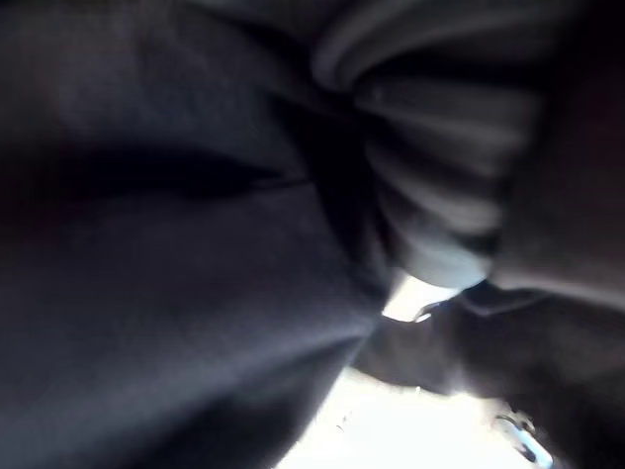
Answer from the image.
nearer the camera? the spot at column 461, row 91 or the spot at column 142, row 246
=> The spot at column 461, row 91
How far does the camera sit from the spot at column 519, row 171? Roughly is fine.
=> 6 centimetres
If I drew a straight line from the spot at column 104, row 279 to the spot at column 461, row 91, how long would it be? Roughly is fine.
=> 8 centimetres
Please tell me the depth of the spot at column 237, row 118 as seen from the camera. Roughly is fine.
=> 8 centimetres
Guess how far the spot at column 119, row 288 is from the lens. Roughly is fine.
=> 7 centimetres
Estimate how far from the lens the spot at column 104, row 279 is. Roughly is fine.
=> 7 centimetres
So how far away from us is the spot at column 309, row 90 in this picture? Roughly is fine.
=> 8 centimetres
